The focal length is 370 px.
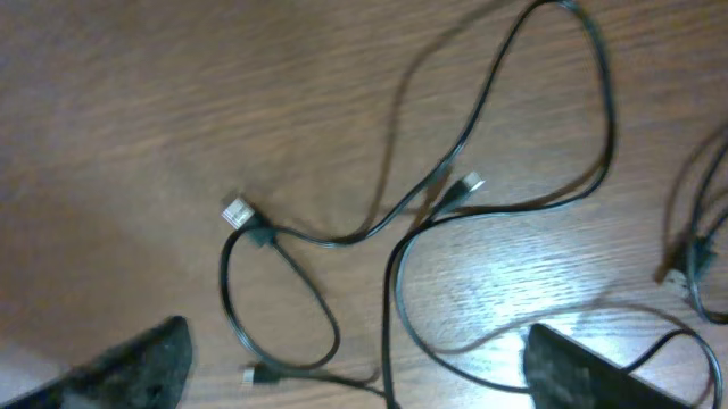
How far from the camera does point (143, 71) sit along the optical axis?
0.191m

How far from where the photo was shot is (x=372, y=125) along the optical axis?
19.4cm

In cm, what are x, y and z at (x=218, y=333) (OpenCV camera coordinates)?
(-8.8, 8.1, 22.7)

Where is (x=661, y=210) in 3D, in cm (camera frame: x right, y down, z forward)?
(16.5, 0.4, 20.0)

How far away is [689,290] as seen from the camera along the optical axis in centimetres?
20.6

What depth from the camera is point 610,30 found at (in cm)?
18.0

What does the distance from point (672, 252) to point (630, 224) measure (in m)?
0.031

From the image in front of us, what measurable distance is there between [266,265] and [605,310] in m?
0.201

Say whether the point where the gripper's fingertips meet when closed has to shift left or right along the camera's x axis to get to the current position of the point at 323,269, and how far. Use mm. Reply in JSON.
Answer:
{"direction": "left", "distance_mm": 21}

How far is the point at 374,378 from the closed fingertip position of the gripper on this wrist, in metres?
0.157

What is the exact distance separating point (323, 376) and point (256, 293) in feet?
0.226

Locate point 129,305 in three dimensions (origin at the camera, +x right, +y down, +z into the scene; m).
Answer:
(-0.142, 0.063, 0.224)

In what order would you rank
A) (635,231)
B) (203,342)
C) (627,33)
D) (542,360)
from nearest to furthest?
(542,360)
(627,33)
(635,231)
(203,342)

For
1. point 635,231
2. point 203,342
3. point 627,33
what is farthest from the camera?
point 203,342

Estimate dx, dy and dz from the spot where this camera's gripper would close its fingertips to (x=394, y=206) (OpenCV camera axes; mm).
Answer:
(19, -33, 109)

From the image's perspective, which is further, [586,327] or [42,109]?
[586,327]

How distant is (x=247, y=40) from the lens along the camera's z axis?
0.186 meters

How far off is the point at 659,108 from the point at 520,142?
0.234ft

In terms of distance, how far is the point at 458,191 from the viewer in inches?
7.76

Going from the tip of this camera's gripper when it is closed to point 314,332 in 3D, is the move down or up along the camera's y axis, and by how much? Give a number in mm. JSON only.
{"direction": "down", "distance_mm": 44}

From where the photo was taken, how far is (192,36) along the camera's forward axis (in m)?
0.186

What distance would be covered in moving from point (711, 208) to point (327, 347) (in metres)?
0.230

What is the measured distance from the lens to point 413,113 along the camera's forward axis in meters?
0.192

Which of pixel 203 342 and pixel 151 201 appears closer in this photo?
pixel 151 201

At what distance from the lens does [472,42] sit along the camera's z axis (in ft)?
0.600

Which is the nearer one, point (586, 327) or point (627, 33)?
point (627, 33)

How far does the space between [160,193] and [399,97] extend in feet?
0.467
